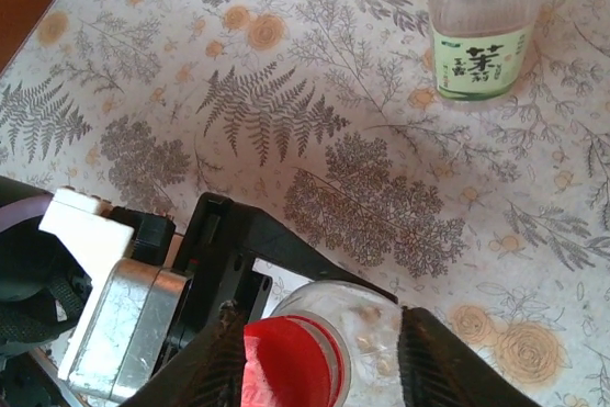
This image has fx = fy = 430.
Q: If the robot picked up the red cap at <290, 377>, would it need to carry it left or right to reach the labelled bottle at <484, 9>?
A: right
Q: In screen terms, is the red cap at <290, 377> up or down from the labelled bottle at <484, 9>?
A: down
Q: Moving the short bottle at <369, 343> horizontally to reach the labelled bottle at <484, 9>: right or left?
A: right
